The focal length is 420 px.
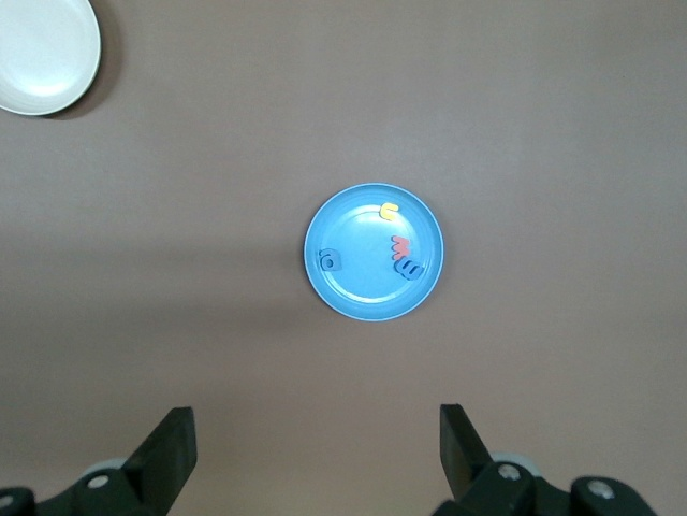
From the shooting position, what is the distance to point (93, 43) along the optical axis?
0.562 meters

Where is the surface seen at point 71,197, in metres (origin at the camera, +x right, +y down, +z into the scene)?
(-0.401, -0.091, 0.601)

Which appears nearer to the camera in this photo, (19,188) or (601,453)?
(19,188)

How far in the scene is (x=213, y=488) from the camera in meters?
0.662

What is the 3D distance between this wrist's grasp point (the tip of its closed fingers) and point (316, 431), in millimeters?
530

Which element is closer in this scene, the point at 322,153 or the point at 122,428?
the point at 322,153

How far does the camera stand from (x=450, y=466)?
0.441ft

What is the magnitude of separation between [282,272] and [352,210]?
0.138 metres

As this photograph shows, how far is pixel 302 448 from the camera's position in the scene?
0.653m

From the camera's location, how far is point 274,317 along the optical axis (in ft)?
2.053

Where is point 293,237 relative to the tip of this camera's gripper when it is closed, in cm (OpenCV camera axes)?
(-6.6, -9.3, 44.6)

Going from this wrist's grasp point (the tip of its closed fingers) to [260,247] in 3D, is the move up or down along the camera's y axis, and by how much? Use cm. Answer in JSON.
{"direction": "up", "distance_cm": 7.7}

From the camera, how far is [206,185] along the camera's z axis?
23.62 inches

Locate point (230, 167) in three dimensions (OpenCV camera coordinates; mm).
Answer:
(-166, -133, 596)

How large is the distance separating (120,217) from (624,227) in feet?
2.429

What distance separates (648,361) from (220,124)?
28.95 inches

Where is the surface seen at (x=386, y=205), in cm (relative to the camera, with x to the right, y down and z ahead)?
(5.9, -7.7, 59.5)

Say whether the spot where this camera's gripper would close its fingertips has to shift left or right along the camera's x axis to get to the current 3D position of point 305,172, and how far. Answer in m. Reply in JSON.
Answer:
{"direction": "left", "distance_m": 0.047}

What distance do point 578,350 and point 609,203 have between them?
0.739ft

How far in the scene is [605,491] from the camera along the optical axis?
93mm

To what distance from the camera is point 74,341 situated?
2.069ft

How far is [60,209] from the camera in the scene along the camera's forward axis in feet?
1.981

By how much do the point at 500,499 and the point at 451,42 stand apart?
0.608 meters

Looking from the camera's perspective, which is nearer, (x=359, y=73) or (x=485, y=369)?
(x=359, y=73)

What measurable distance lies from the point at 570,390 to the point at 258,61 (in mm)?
676
